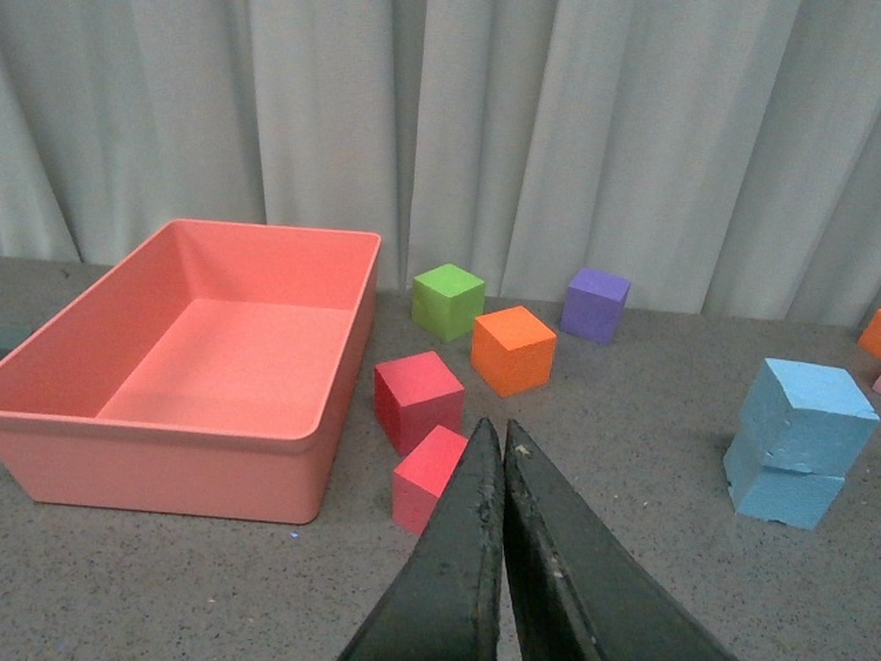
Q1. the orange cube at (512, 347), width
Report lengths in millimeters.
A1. 92 millimeters

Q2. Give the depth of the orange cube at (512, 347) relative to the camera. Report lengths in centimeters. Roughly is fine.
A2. 52 centimeters

